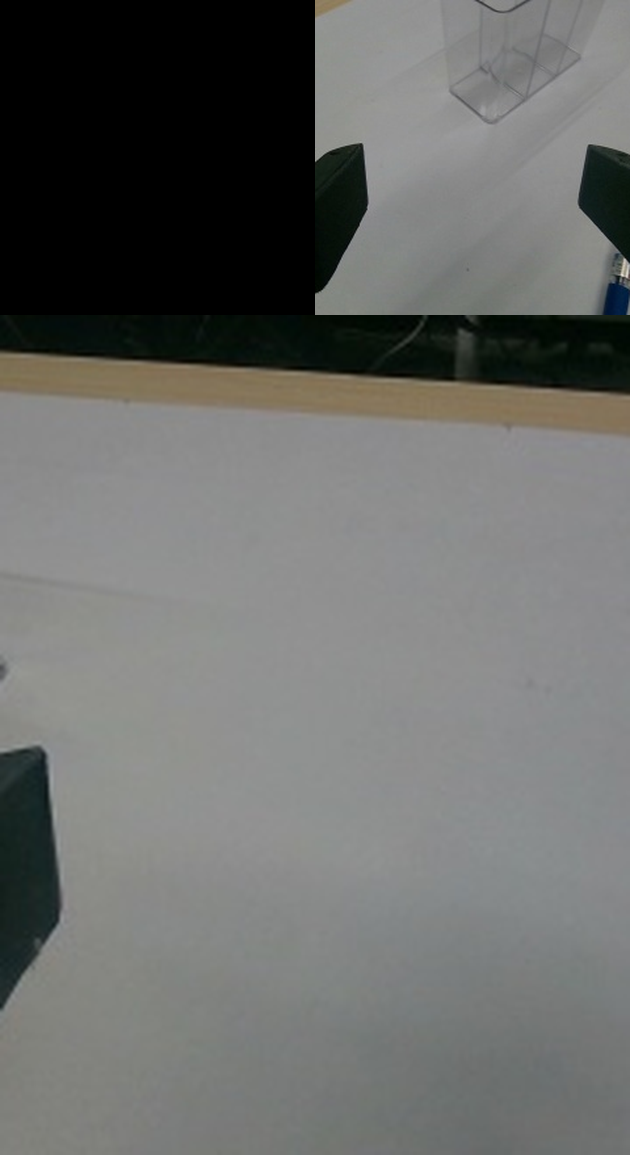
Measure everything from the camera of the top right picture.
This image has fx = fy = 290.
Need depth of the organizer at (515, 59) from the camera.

about 20.1 cm

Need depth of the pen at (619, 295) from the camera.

about 17.2 cm

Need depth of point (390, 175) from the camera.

about 21.6 cm

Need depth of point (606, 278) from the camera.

about 18.0 cm

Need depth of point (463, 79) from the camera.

about 23.4 cm

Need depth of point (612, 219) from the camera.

about 9.1 cm

